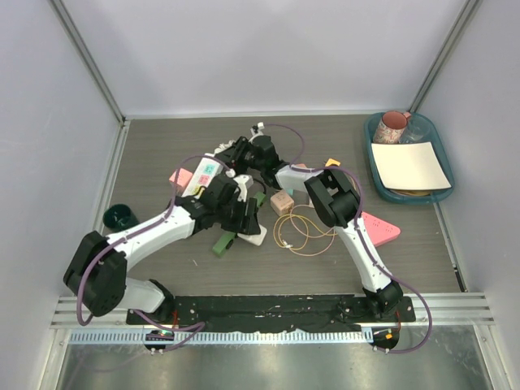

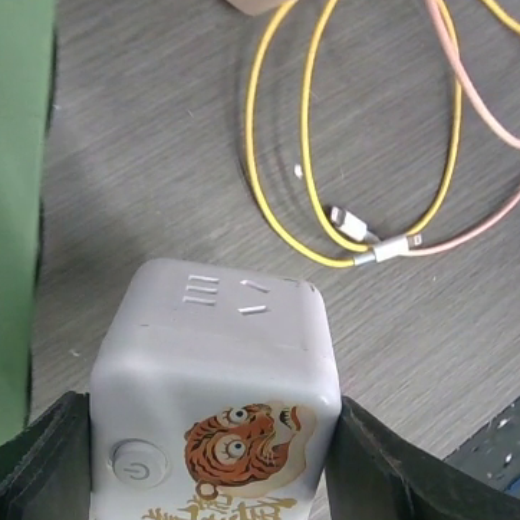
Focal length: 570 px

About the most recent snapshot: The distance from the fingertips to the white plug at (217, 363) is 0.03 m.
